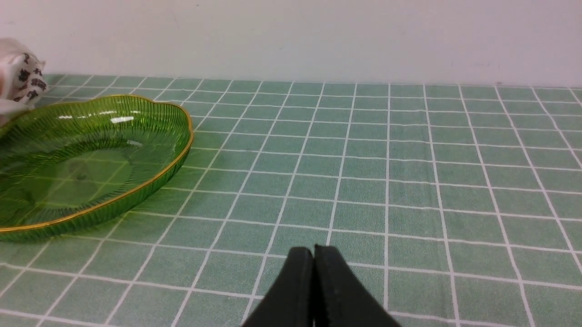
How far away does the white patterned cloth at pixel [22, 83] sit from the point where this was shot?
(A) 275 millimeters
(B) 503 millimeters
(B)

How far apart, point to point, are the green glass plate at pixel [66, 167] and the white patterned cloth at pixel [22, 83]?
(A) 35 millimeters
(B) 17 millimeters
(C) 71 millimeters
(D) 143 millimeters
(D)

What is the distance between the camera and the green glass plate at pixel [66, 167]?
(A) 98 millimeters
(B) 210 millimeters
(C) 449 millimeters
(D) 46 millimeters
(C)

